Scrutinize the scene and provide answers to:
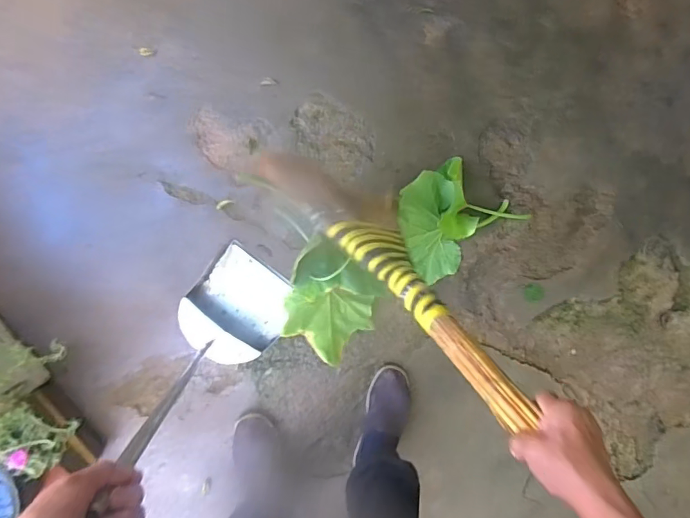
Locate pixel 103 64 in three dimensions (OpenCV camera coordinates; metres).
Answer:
(-0.515, -0.427, 1.070)

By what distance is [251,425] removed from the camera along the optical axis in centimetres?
115.5

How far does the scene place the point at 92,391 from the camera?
1.16 m

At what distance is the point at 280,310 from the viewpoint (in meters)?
1.12

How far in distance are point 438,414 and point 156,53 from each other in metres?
1.07

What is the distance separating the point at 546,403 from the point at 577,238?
768 millimetres

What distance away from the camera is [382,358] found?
1.15 m

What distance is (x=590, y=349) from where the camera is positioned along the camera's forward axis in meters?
1.13

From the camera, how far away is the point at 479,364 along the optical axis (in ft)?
1.86

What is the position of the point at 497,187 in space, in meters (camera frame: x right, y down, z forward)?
(0.384, -0.179, 1.114)

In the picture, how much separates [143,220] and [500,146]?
863mm

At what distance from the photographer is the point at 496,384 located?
0.54 m

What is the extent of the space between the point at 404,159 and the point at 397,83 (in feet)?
0.59

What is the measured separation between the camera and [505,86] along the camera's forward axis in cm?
110.7

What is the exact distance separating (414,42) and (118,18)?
2.147ft

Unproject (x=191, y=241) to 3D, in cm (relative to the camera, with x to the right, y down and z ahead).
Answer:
(-34.0, -4.3, 111.6)

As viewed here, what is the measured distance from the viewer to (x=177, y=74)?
108.1 cm

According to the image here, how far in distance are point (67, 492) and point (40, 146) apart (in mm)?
900
